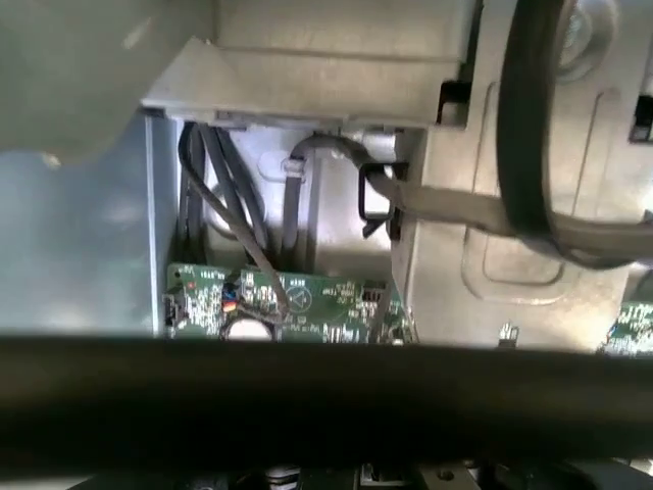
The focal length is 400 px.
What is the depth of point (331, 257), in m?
0.189
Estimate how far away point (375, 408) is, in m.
0.076
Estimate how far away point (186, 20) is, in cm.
6.7
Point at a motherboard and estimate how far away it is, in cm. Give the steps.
Pixel: (332, 308)
Edge pixels: (163, 299), (375, 314)
Size in the image = sqrt((375 - 163)^2 + (314 - 299)^2) = 213 px
Physical size ≈ 9.5 cm
Depth = focal length * physical size / size in the image = 400 * 9.5 / 213 = 17.8 cm
